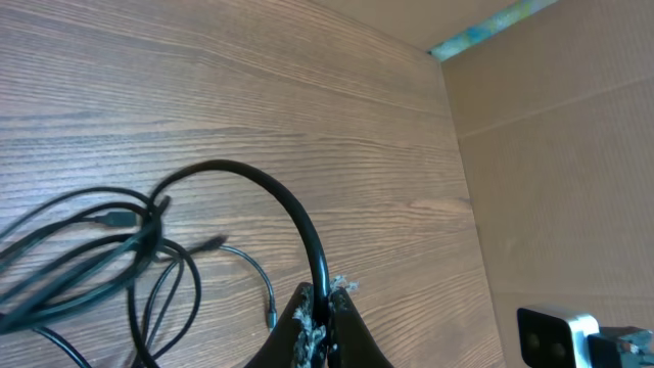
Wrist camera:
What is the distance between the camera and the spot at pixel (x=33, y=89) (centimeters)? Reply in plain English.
The spot at pixel (x=33, y=89) sits 30.8 centimeters from the camera.
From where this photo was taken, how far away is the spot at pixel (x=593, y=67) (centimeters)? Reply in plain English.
The camera is separated from the spot at pixel (x=593, y=67) by 64.2 centimeters.
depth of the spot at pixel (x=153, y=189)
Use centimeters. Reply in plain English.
From the viewpoint of this photo, the spot at pixel (x=153, y=189) is 35.7 centimeters away.
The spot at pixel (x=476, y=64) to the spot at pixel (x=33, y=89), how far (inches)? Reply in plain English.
The distance from the spot at pixel (x=476, y=64) to the spot at pixel (x=33, y=89) is 33.1 inches.
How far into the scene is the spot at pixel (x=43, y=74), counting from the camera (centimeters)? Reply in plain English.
Along the camera's viewing axis, the spot at pixel (x=43, y=74) is 31.5 centimeters out.
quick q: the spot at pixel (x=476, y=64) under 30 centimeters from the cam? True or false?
False.
